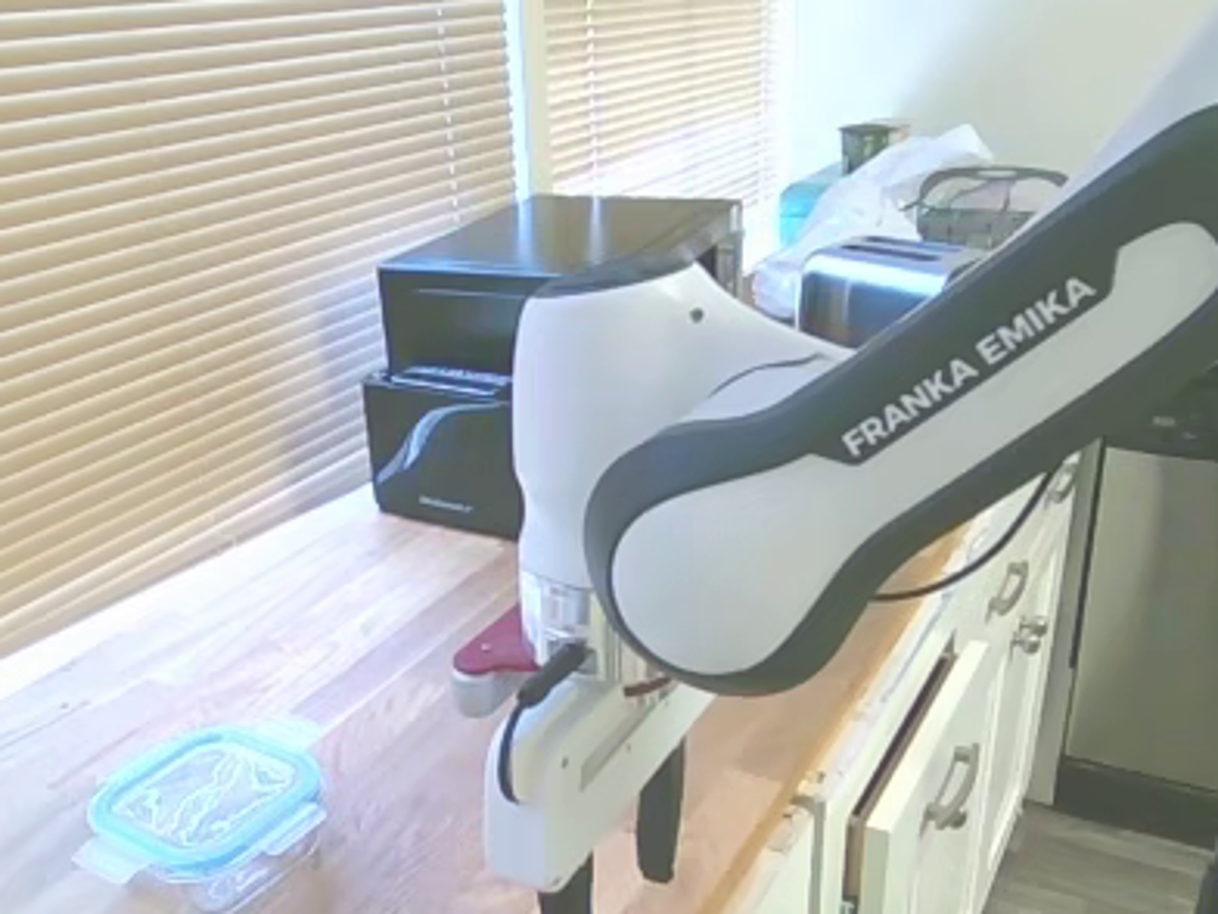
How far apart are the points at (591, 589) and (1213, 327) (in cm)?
26.8
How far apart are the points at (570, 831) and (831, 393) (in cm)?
24.7
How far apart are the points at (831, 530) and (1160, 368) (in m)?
0.102
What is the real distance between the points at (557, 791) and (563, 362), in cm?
18.0
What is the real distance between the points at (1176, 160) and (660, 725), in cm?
35.7
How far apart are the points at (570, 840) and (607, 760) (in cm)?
4.2
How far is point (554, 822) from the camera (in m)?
0.526
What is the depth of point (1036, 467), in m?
0.363
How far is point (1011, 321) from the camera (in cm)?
35.0
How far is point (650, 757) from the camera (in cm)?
60.8
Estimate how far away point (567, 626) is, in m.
0.541
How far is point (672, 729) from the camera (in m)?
0.627
